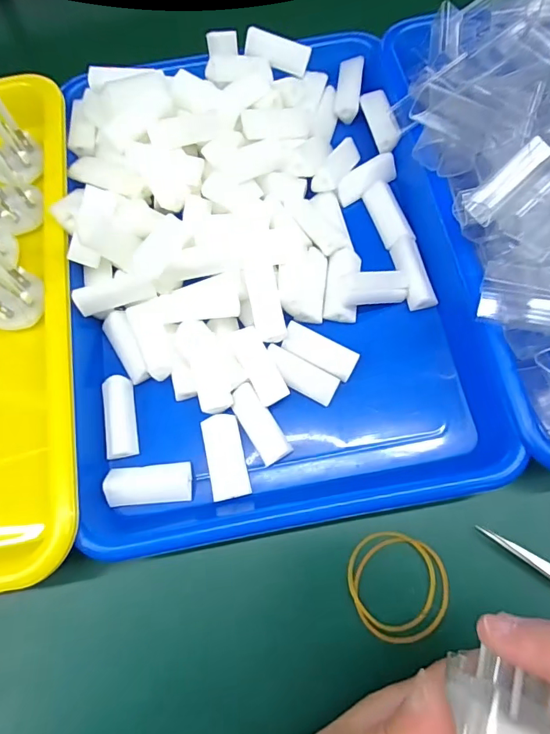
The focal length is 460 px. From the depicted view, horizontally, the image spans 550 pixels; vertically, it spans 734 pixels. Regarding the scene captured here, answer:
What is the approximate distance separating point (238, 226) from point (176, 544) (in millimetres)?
192

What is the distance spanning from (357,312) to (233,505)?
0.138 metres

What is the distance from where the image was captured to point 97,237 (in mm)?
248

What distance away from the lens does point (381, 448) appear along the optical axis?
0.265 metres

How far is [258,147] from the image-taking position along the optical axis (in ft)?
1.007

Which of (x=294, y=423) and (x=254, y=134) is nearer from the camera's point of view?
(x=294, y=423)

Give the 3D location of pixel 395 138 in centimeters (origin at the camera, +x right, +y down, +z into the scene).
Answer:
(8.3, -15.8, 31.7)

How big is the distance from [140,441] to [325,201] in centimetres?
19.7

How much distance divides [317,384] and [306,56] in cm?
24.5

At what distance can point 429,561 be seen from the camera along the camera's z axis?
0.247 metres

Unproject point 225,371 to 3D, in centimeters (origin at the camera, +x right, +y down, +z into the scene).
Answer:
(-2.8, 0.3, 26.4)

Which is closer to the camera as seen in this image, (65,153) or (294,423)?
(294,423)

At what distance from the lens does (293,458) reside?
0.262m

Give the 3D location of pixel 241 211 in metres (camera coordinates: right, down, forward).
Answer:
(-0.022, -0.100, 0.296)

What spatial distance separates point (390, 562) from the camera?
24.8cm

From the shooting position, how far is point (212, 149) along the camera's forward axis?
30.1 cm

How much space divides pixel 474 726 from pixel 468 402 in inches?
6.31

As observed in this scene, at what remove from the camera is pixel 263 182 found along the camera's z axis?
0.309 m

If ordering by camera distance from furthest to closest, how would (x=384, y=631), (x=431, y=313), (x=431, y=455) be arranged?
(x=431, y=313) > (x=431, y=455) > (x=384, y=631)

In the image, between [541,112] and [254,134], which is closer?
[541,112]

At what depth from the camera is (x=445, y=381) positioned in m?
0.275

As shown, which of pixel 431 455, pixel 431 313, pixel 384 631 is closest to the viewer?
pixel 384 631

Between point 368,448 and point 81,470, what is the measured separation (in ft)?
0.517
